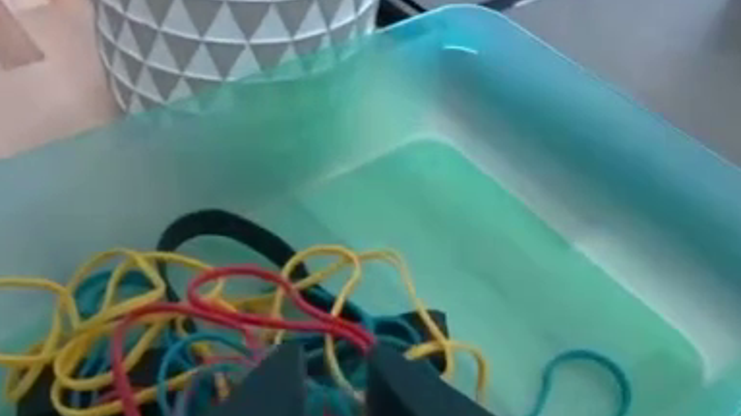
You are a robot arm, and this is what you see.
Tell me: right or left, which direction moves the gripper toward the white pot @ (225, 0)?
left
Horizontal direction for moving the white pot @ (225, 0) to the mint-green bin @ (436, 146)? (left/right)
right
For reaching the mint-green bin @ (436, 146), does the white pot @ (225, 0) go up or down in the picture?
down
